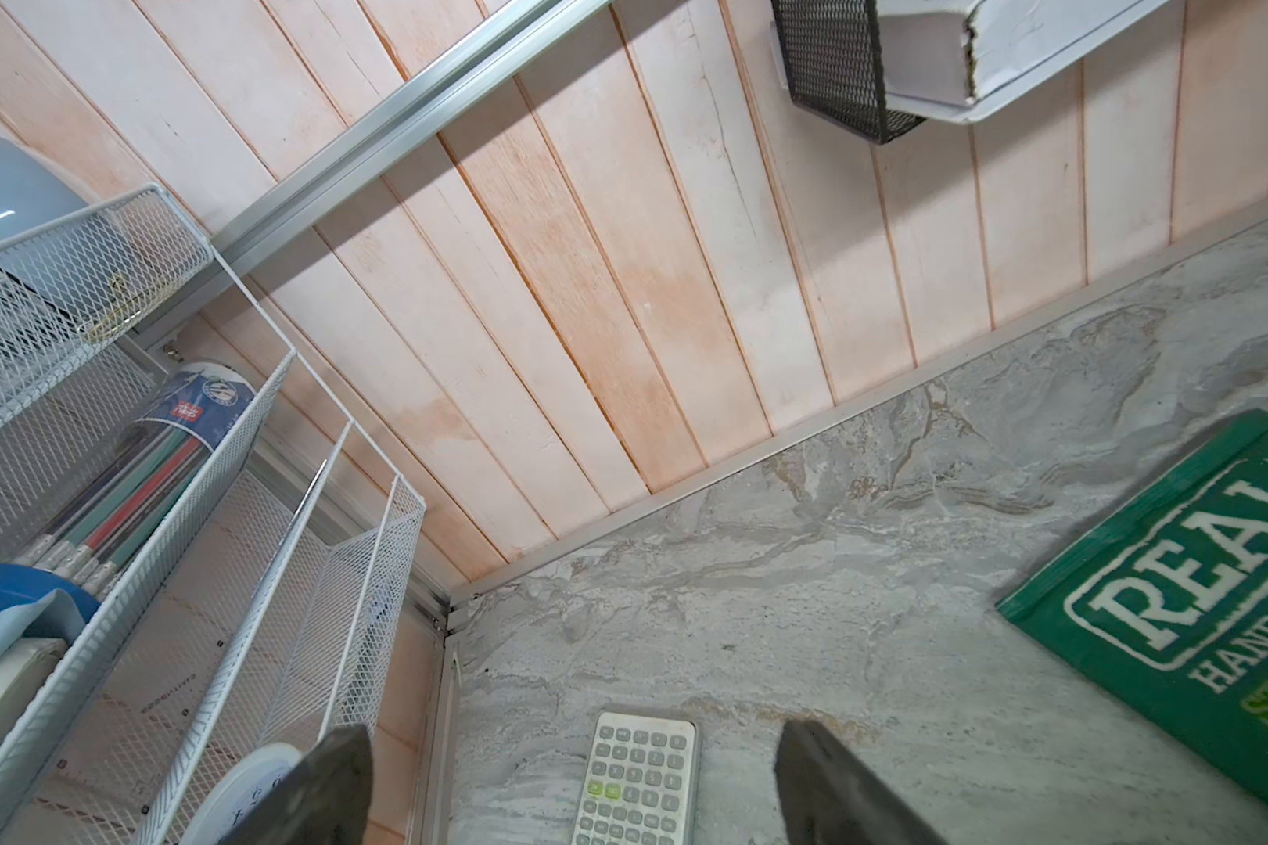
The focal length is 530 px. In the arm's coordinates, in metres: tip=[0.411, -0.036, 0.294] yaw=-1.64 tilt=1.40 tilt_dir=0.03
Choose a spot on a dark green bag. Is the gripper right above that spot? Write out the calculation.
Dark green bag: pixel (1190, 603)
Spot straight below the gripper: below the image
Error right in the image ~ 0.209 m
Error up in the image ~ 0.119 m
Image right, in the arm's axes = (cos(yaw), sin(yaw)) = (cos(-1.64), sin(-1.64)) = (-0.069, -0.998)
Image up, in the arm's axes = (-sin(yaw), cos(yaw)) = (0.998, -0.069)
Move = error right * image right + error up * image up = 0.209 * (-0.069, -0.998) + 0.119 * (0.998, -0.069) = (0.104, -0.217) m
Target = tip + move = (0.411, -0.036) + (0.104, -0.217) = (0.515, -0.253) m
Distance to move = sqrt(0.104**2 + (-0.217)**2) = 0.241 m
Lined up (within 0.02 m)? 0.241 >= 0.02, so no
